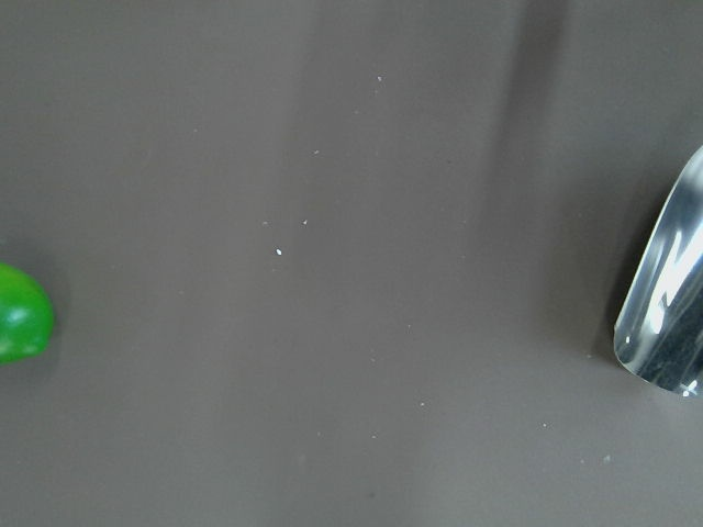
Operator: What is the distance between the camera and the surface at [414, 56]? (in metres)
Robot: Somewhere near 0.300 metres.
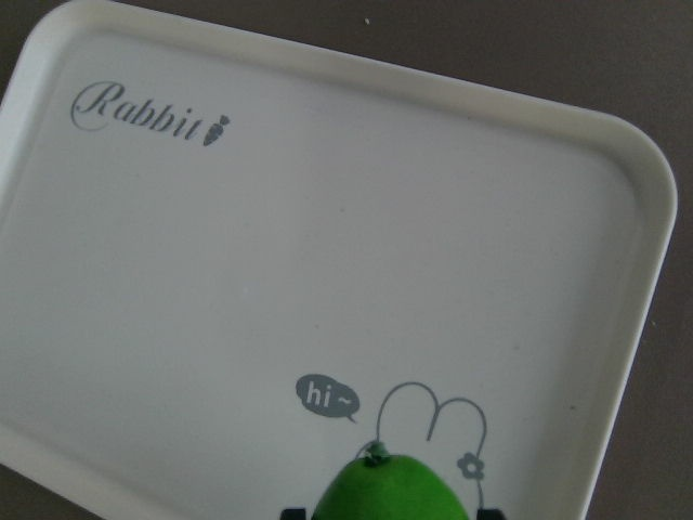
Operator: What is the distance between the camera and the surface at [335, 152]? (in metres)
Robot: Somewhere near 0.225 metres.
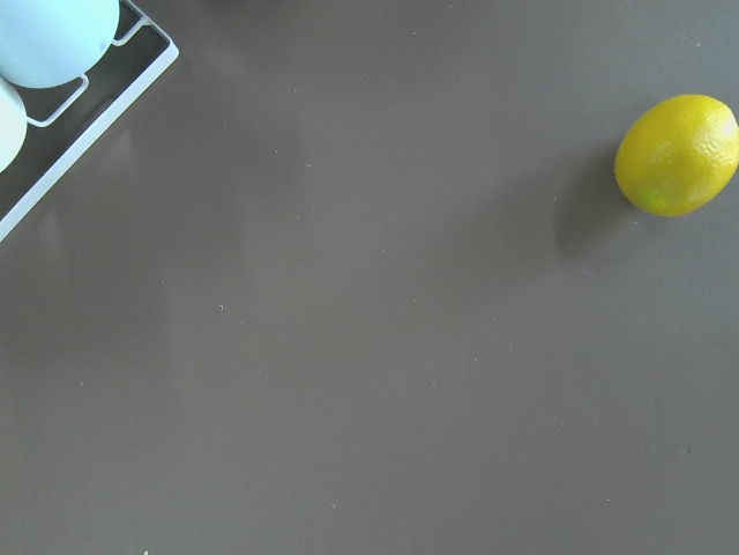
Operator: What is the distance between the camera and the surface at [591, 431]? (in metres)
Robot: Somewhere near 0.362 metres.
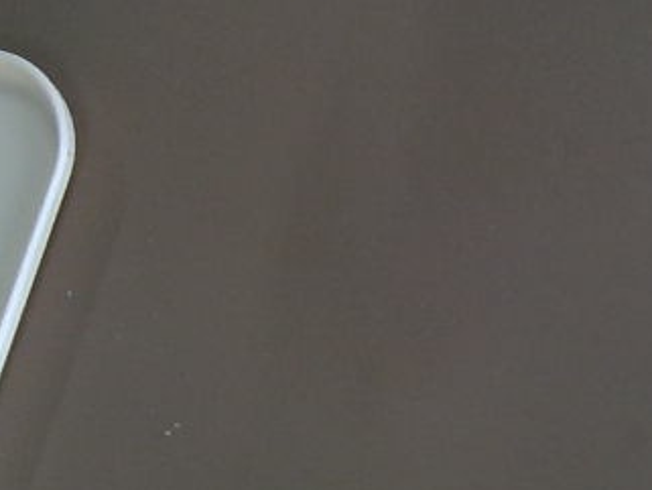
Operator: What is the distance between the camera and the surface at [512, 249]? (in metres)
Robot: Somewhere near 0.287 metres.
